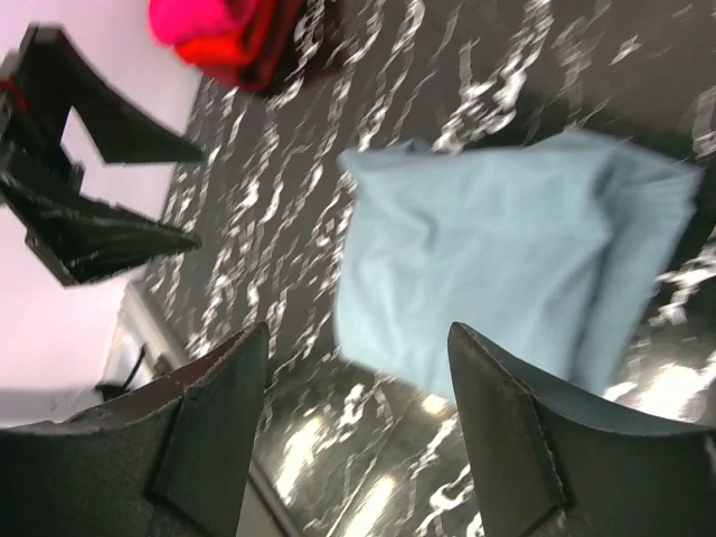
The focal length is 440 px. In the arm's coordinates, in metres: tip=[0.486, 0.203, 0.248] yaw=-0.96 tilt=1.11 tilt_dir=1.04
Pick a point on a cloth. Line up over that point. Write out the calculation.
Cloth: at (538, 245)
Where the gripper would land: (539, 317)
Offset right in the image ≈ -0.004 m
Offset up in the image ≈ 0.049 m
Image right, in the arm's axes = (cos(yaw), sin(yaw)) = (cos(-0.96), sin(-0.96)) = (0.574, -0.819)
Image up, in the arm's axes = (-sin(yaw), cos(yaw)) = (0.819, 0.574)
Move = offset right × image right + offset up × image up = -0.004 × (0.574, -0.819) + 0.049 × (0.819, 0.574) = (0.038, 0.031) m
New position = tip + move = (0.486, 0.203) + (0.038, 0.031) = (0.524, 0.234) m
Length of the move = √(0.038² + 0.031²) = 0.049 m
Lined up before the move (within 0.02 m)? 0.049 ≥ 0.02, so no
